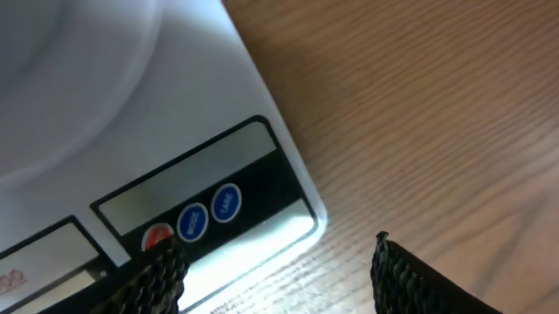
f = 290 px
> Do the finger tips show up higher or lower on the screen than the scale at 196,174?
Lower.
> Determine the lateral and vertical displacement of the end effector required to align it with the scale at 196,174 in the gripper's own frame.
Left: 1.2 in, up: 0.8 in.
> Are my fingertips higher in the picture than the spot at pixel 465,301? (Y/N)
Y.
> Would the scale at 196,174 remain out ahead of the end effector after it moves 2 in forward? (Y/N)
N.
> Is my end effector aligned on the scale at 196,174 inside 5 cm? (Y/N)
Y.
